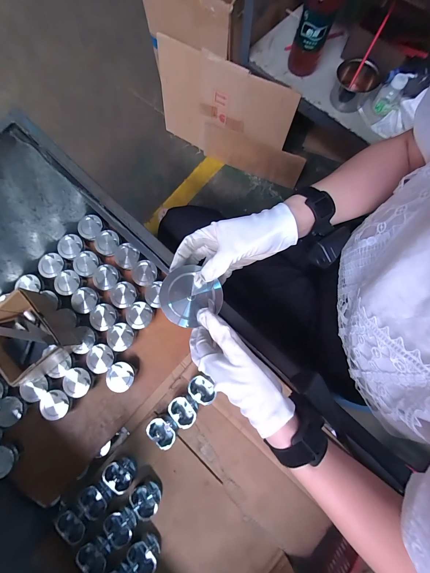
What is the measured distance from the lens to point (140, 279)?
2.465 feet

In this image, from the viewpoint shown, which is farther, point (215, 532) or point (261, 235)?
point (215, 532)

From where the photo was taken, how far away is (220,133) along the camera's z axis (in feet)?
3.83

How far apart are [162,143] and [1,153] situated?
87.5cm

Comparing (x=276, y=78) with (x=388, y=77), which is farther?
(x=276, y=78)

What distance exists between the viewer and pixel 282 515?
0.64m

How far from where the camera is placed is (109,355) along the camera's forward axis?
2.359 feet

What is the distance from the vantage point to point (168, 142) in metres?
1.25

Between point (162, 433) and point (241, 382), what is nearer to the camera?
point (241, 382)

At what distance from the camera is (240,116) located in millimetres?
994

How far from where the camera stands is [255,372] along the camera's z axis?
0.27 m

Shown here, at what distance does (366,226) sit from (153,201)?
111.3 centimetres

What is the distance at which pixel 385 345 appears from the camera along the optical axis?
0.815 ft

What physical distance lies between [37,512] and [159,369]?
474 millimetres

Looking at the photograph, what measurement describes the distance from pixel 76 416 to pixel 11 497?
0.756 ft

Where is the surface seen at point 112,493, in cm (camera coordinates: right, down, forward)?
(-26.2, 53.2, 66.0)

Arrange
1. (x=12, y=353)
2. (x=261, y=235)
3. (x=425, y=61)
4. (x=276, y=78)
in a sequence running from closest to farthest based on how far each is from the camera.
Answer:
(x=261, y=235) < (x=12, y=353) < (x=425, y=61) < (x=276, y=78)

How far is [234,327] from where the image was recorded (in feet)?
1.32

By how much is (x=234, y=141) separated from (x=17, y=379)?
1.13 m

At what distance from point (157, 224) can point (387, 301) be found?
106.0 centimetres

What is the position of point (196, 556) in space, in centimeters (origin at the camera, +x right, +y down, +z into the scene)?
(-4.6, 68.8, 65.5)

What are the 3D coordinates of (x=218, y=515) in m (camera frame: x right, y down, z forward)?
(0.010, 0.590, 0.663)

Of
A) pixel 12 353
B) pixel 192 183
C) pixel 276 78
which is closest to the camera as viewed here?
pixel 12 353
